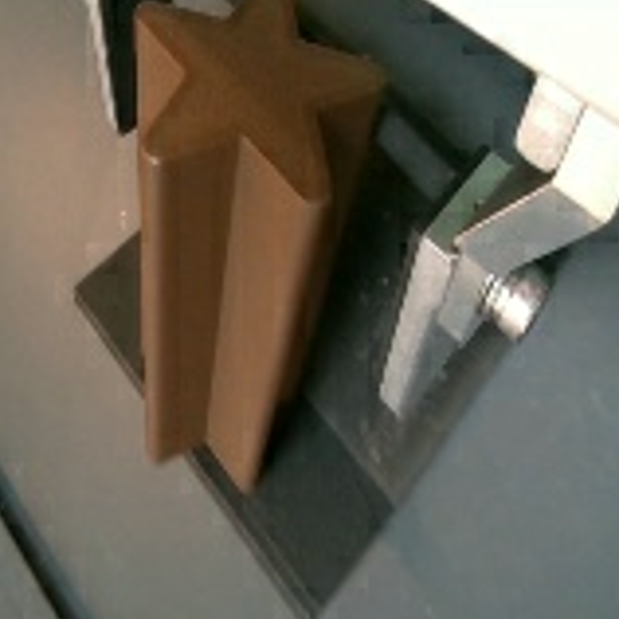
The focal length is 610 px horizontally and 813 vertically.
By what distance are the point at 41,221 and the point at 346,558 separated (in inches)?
7.07

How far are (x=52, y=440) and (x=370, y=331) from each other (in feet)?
0.542

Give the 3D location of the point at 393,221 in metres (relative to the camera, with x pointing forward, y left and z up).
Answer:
(0.194, -0.025, 0.020)

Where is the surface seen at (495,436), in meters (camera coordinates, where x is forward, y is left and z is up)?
(0.193, -0.056, -0.029)

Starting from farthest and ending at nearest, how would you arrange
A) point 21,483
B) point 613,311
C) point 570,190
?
point 21,483 → point 613,311 → point 570,190

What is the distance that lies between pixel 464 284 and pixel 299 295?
36mm

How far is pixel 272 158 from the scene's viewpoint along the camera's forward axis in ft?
0.377

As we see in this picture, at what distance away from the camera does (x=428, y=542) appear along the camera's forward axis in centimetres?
20.4

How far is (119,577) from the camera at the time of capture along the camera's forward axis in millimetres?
263

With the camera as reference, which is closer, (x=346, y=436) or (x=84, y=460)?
(x=346, y=436)

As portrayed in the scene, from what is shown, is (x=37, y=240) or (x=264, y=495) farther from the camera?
(x=37, y=240)

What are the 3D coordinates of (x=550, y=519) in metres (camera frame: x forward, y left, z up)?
(0.188, -0.070, -0.047)

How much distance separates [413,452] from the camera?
19.7 centimetres

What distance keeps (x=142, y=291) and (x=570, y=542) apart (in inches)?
5.31

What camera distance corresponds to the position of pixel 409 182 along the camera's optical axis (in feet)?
0.621

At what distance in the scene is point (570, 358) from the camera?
0.602ft

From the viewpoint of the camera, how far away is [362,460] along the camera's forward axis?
0.204 m

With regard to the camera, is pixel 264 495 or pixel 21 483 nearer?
pixel 264 495

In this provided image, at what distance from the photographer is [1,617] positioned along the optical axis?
266mm

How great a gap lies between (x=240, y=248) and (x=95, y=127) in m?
0.149

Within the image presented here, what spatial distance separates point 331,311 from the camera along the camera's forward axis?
206 mm

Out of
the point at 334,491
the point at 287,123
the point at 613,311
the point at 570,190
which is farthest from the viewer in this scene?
the point at 334,491

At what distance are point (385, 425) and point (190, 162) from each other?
0.110 meters
